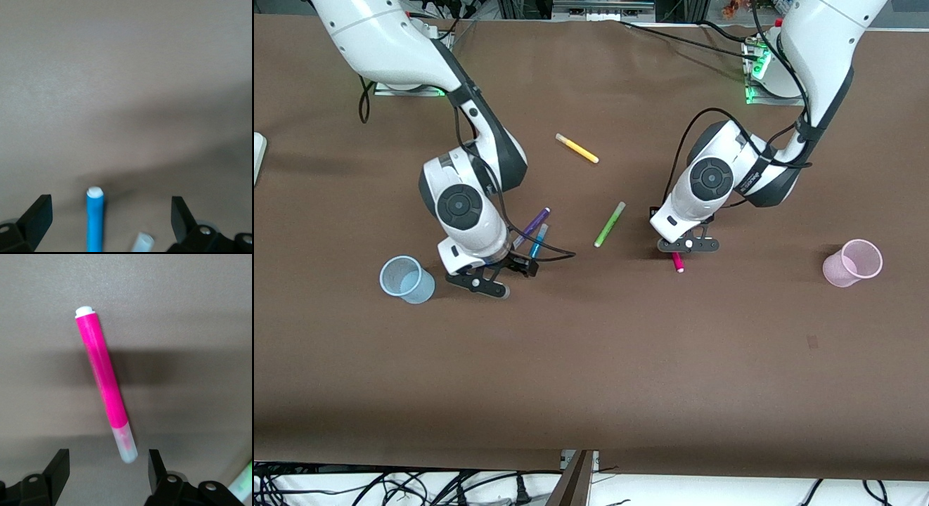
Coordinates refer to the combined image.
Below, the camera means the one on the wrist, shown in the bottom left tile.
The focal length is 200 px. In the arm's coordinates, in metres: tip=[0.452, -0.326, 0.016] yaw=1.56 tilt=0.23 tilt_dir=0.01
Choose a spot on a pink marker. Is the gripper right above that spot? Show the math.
Pink marker: pixel (104, 388)
Spot straight below the gripper: (109, 443)
Error right in the image: about -0.003 m
Error up in the image: about 0.056 m
Image right, in the arm's axes = (cos(yaw), sin(yaw)) = (cos(1.56), sin(1.56)) = (0.011, 1.000)
Image up, in the arm's axes = (-sin(yaw), cos(yaw)) = (-1.000, 0.011)
Move = error right * image right + error up * image up = -0.003 * (0.011, 1.000) + 0.056 * (-1.000, 0.011) = (-0.056, -0.002) m
New position = tip + move = (0.452, -0.326) + (-0.056, -0.002) = (0.396, -0.328) m
Length of the move = sqrt((-0.056)^2 + (-0.002)^2) = 0.056 m
Lined up (within 0.02 m)? 0.056 >= 0.02, so no
